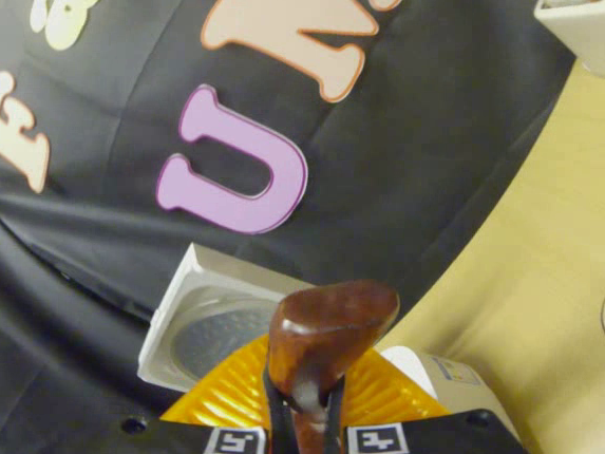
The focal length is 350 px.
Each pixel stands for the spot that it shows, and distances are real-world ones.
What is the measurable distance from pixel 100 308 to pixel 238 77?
0.658 meters

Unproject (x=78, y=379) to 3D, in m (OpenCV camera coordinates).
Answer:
(-0.583, 0.477, 0.661)

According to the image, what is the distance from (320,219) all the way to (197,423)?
594 mm

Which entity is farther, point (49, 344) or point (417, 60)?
point (49, 344)

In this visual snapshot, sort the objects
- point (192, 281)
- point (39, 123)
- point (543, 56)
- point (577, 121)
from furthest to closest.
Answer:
point (39, 123)
point (543, 56)
point (577, 121)
point (192, 281)

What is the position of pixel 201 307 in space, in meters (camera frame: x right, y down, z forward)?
(-0.089, 0.082, 0.282)

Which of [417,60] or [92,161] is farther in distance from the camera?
[92,161]

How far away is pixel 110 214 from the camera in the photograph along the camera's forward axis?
2.238 ft

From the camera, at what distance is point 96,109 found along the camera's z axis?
580mm

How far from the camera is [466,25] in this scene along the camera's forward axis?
17.63 inches

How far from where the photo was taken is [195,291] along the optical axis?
0.264m

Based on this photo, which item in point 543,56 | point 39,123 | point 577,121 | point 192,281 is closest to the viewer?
point 192,281

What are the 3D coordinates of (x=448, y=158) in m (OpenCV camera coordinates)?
(0.275, -0.140, 0.582)

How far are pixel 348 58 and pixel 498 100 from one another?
0.979ft

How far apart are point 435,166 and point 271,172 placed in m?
0.310

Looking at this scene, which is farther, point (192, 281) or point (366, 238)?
point (366, 238)

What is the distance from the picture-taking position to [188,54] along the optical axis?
515 millimetres

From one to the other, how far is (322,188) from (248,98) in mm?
233

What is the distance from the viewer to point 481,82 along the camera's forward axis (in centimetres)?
50.1

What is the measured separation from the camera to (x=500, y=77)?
0.491 meters

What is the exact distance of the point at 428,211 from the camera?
0.635 metres

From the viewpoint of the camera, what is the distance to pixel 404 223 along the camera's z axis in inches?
25.53

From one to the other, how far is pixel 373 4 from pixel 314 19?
109 millimetres
